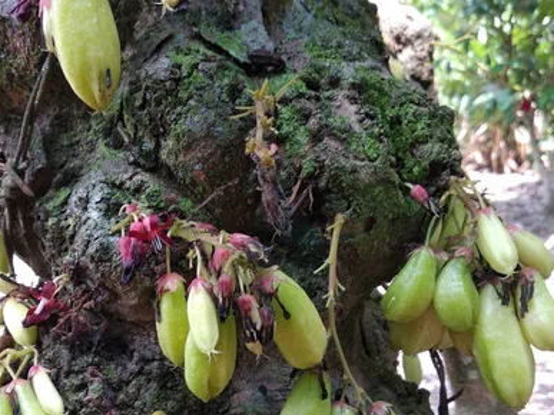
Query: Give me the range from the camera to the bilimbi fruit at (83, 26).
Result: Approximately 42 centimeters.
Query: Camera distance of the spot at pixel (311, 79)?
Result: About 47 centimeters from the camera.
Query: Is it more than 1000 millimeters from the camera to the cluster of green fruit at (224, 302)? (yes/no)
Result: no
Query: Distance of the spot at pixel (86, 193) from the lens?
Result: Close to 48 centimeters.
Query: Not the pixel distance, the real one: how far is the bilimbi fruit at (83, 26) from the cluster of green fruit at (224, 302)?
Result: Best guess: 12 centimeters.
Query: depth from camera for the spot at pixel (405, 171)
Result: I'd say 48 centimeters.
